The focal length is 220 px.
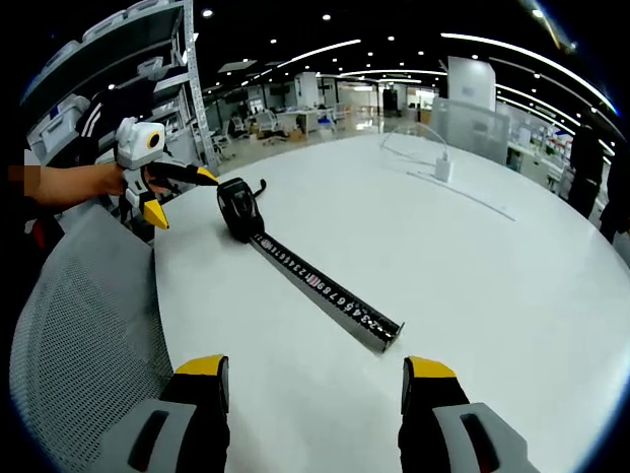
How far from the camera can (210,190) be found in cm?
52.0

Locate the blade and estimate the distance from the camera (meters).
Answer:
(329,292), 0.210 meters

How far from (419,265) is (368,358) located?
13.4cm

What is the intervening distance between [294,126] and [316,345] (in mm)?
4973

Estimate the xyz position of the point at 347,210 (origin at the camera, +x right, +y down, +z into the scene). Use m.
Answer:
(0.054, -0.043, 0.353)

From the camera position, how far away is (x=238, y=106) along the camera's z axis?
463.7cm

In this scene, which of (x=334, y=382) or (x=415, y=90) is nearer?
(x=334, y=382)

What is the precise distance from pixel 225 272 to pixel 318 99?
593.1 cm

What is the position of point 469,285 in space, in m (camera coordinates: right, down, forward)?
(0.183, 0.055, 0.203)

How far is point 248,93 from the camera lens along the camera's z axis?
457.1 centimetres

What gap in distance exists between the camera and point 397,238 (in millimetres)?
285

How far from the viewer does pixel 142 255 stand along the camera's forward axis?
0.299 metres

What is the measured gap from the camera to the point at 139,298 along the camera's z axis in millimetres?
222

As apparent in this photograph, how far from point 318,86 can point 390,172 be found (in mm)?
5705

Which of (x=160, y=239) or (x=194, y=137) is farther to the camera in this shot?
(x=194, y=137)

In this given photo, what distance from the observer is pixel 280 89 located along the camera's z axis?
4809mm

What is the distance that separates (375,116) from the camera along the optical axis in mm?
4690

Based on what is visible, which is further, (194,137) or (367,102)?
(367,102)
